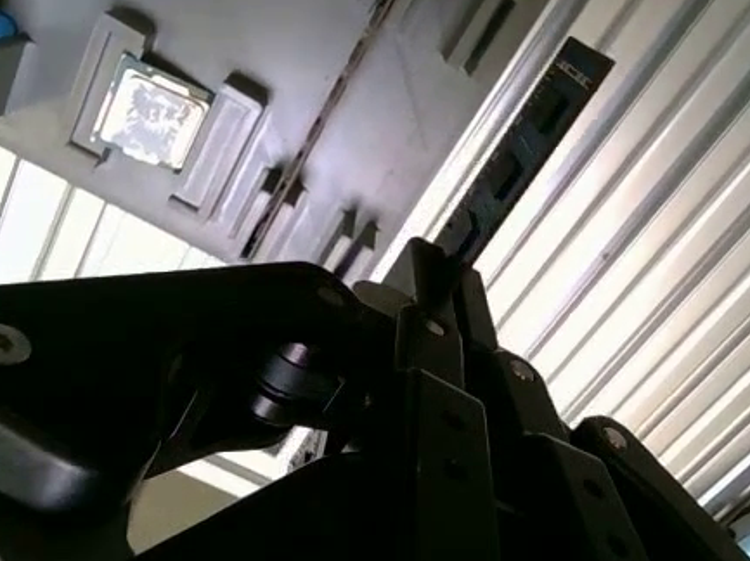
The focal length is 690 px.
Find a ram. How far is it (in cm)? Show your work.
Location: (529, 132)
Edge pixels: (450, 254), (592, 49)
Span in the image = √((592 - 450)² + (254 - 49)²) = 249 px
True span ≈ 5.1 cm
Distance from the camera = focal length · true span / span in the image = 690 · 5.1 / 249 = 14.1 cm
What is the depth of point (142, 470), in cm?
7.3
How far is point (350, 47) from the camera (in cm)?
25.7
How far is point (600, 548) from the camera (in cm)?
7.9
